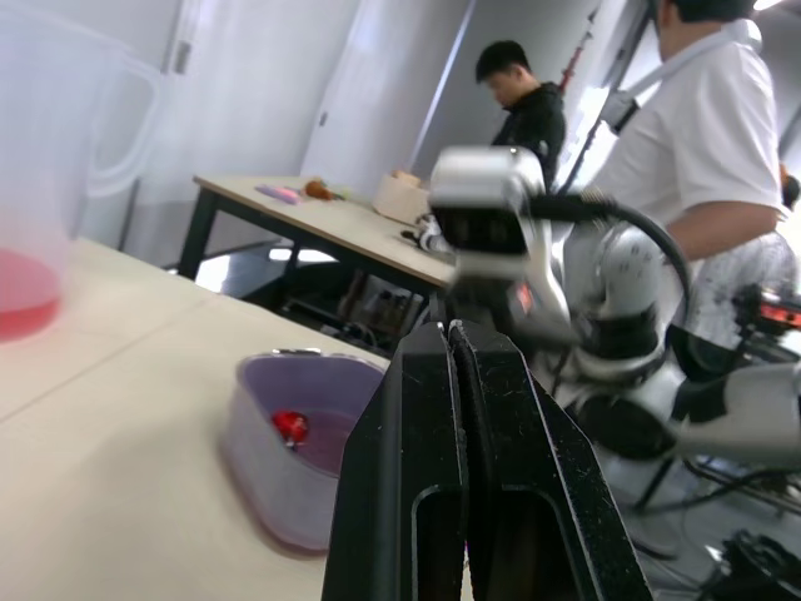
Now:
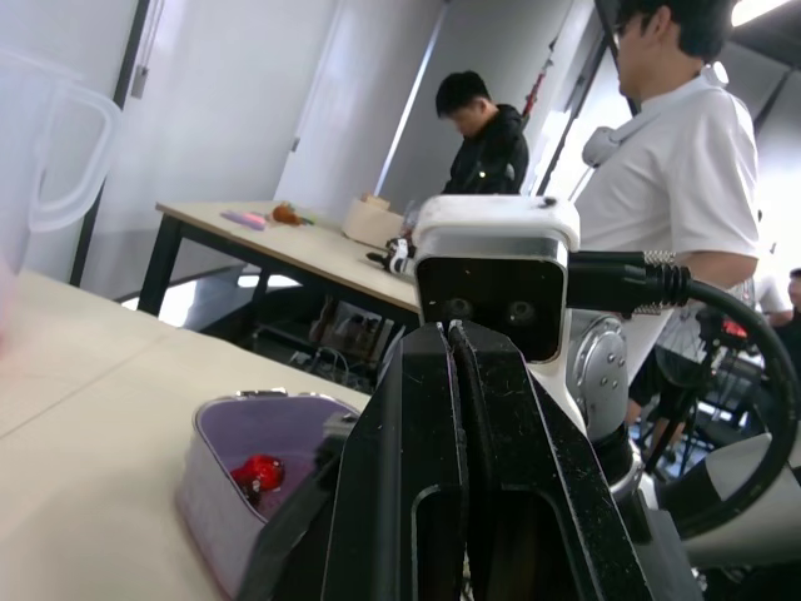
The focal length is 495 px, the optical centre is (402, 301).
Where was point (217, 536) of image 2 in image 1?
[257, 477]
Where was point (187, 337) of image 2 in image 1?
[225, 302]
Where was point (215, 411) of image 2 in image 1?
[256, 365]
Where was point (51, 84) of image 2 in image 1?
[107, 57]
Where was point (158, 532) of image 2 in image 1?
[204, 472]
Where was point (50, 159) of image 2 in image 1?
[105, 128]
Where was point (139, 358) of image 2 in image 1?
[182, 320]
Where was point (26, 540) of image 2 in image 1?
[92, 470]
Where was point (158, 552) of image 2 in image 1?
[205, 489]
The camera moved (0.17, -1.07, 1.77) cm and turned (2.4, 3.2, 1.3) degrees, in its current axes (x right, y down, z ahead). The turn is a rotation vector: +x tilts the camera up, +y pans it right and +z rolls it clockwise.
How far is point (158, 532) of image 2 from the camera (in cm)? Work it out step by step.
In image 1: (204, 472)
Lens distortion: small
With the camera's turn undone = (204, 472) rotated by (-2.4, -3.2, -1.3) degrees = (172, 505)
Disparity in y = 505 − 532 = -27 px
Pixels from centre = 505 − 301 = 204 px
Depth = (focal length × move down − pixels from centre × move ahead) ÷ disparity = (495 × (-1.07) − 204 × 1.77) ÷ (-27) = (-529.65 − 361.08) ÷ (-27) = -890.73 ÷ (-27) = 33.0 cm
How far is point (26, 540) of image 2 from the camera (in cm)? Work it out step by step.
In image 1: (92, 470)
Lens distortion: small
With the camera's turn undone = (92, 470) rotated by (-2.4, -3.2, -1.3) degrees = (51, 508)
Disparity in y = 508 − 540 = -32 px
Pixels from centre = 508 − 301 = 207 px
Depth = (focal length × move down − pixels from centre × move ahead) ÷ disparity = (495 × (-1.07) − 207 × 1.77) ÷ (-32) = (-529.65 − 366.39) ÷ (-32) = -896.04 ÷ (-32) = 28.0 cm
